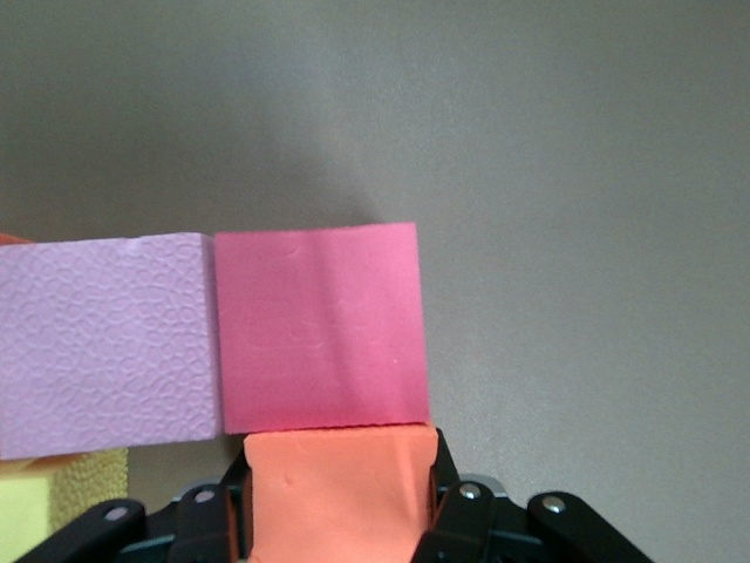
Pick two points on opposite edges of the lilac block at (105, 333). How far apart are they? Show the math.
Real span ≈ 5.5 cm
Edge pixels: (101, 241), (111, 447)
Span in pixels = sqrt((111 - 101)^2 + (447 - 241)^2) = 206 px
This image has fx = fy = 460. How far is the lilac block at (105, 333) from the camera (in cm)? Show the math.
Depth = focal length * real span / span in pixels = 460 * 5.5 / 206 = 12.3 cm
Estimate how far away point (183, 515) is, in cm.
10.5
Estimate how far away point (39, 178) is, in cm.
18.8
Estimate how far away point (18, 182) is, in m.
0.188
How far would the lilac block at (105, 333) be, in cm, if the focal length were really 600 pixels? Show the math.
Depth = focal length * real span / span in pixels = 600 * 5.5 / 206 = 16.0 cm
